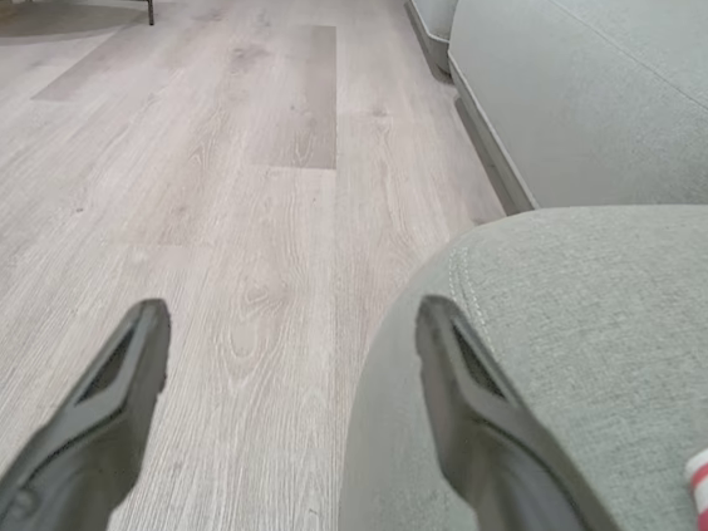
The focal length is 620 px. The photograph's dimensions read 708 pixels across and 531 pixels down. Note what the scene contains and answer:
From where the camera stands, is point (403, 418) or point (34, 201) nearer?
point (403, 418)

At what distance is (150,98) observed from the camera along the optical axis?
4.704 ft

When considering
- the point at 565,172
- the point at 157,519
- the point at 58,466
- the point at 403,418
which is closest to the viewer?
the point at 58,466

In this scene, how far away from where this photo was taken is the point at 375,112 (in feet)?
4.77

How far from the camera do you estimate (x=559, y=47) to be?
85.6 centimetres

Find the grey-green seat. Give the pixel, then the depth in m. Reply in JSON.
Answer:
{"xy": [678, 291], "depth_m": 0.282}

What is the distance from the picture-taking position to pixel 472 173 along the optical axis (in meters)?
1.21

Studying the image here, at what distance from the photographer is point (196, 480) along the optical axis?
0.60 m

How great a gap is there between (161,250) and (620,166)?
24.07 inches

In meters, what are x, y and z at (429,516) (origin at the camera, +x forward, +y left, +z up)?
(0.232, -0.026, -0.088)

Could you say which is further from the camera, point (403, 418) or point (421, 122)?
point (421, 122)

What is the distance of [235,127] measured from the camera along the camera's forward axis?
1.32 m

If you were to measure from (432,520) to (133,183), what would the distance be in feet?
3.18

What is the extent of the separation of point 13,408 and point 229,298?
29.0cm

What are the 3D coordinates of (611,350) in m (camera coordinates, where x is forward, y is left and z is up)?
(0.256, -0.098, -0.032)

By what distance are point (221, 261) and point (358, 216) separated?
25.5 cm

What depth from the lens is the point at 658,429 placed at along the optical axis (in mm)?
220

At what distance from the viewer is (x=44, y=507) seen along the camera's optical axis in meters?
0.08
